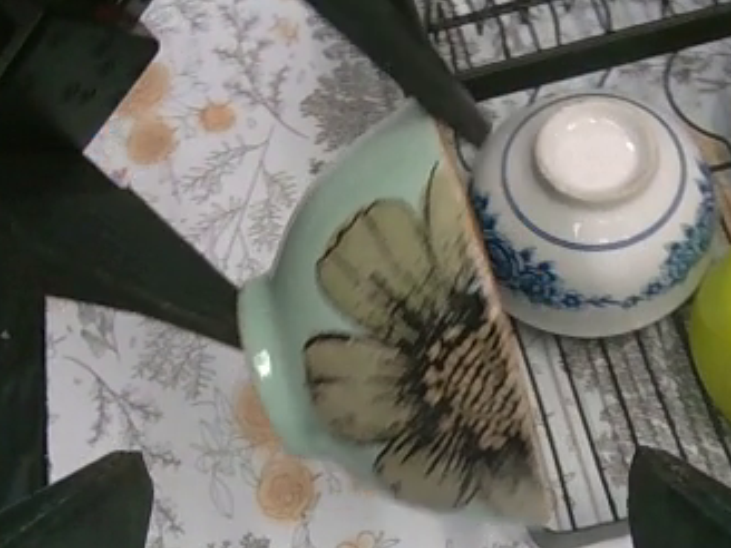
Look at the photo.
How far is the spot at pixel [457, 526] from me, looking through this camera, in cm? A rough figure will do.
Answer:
~38 cm.
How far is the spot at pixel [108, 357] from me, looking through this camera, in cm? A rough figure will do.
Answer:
~44 cm.
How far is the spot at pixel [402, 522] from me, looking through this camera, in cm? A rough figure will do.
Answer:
~38 cm.
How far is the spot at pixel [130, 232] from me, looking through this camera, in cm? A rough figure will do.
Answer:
~22 cm.
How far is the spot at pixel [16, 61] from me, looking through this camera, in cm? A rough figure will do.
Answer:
~20 cm.
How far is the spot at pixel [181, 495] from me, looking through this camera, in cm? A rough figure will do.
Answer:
~40 cm.
